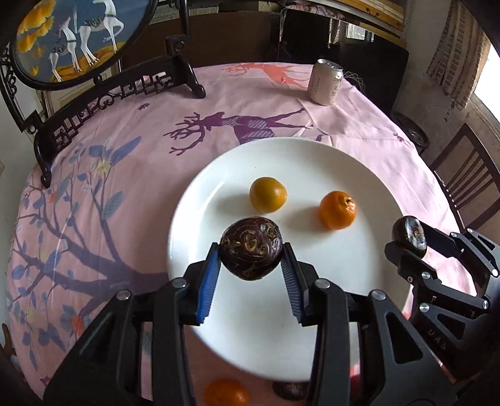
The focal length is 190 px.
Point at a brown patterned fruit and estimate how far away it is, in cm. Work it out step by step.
Position in the image: (252, 243)
Edges: (250, 217), (250, 280)
Span in pixels = 280 - 217 = 63 px
Real span ≈ 3.9 cm
Depth = focal length * real span / span in pixels = 190 * 3.9 / 63 = 11.8 cm
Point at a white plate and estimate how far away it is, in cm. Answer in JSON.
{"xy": [250, 326], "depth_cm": 14.1}
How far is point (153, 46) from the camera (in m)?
0.656
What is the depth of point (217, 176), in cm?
19.7
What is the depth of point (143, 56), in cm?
68.3
